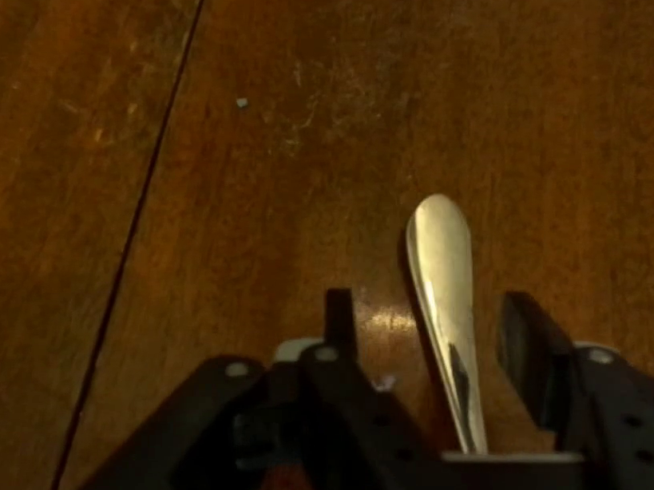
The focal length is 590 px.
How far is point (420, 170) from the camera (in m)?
0.21
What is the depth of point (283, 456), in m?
0.12
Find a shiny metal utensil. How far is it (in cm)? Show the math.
Pixel: (436, 227)
Edge pixels: (434, 195), (451, 412)
Size in the image = √((451 - 434)² + (412 - 195)²) = 218 px
Physical size ≈ 7.5 cm
Distance from the camera = focal length × physical size / size in the image = 590 × 7.5 / 218 = 20.3 cm
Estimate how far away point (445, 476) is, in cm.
8.1
